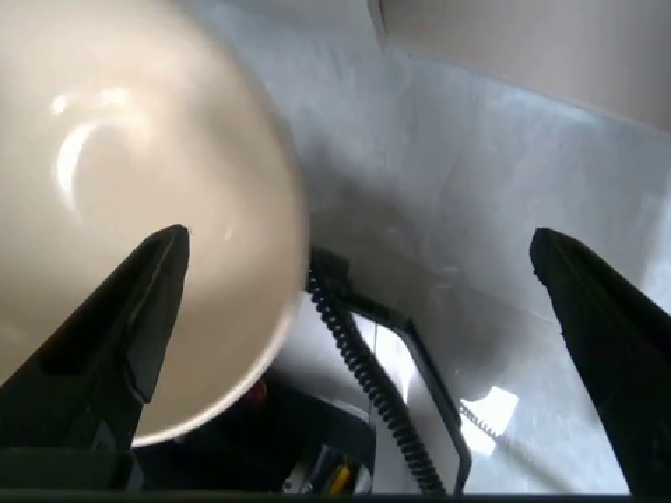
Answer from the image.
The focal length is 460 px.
Comparing the point at (x=421, y=368) and the point at (x=502, y=320), the smaller distance from the camera belongs to the point at (x=421, y=368).
The point at (x=364, y=398) lies at roughly 43.2 centimetres from the camera.
The z-distance from the camera to the point at (x=298, y=352) is 44.7 centimetres.
As the crow flies, the point at (x=298, y=352) to the point at (x=364, y=398) is 7.7 centimetres.
The distance between the lens and the point at (x=262, y=76) is 65.5 centimetres.
In camera coordinates, the point at (x=318, y=97) has a depth of 64.9 centimetres.
The point at (x=543, y=187) sits 61.3 centimetres from the camera.
